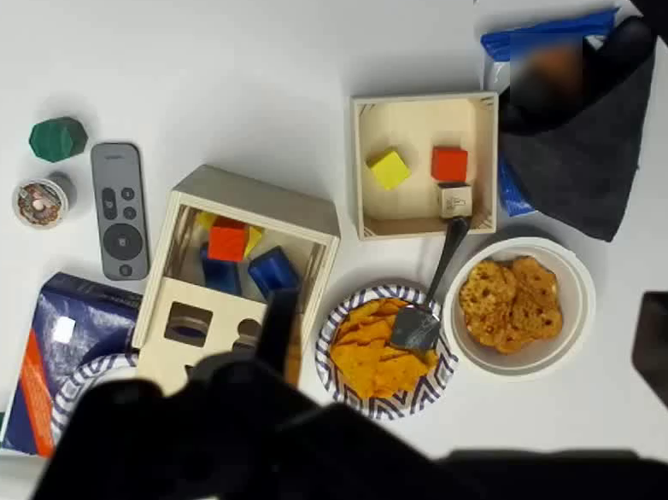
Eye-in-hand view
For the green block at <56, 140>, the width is 4.8 cm.
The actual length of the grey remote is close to 14.0 cm.
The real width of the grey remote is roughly 4.7 cm.
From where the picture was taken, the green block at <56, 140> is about 57.2 cm away.
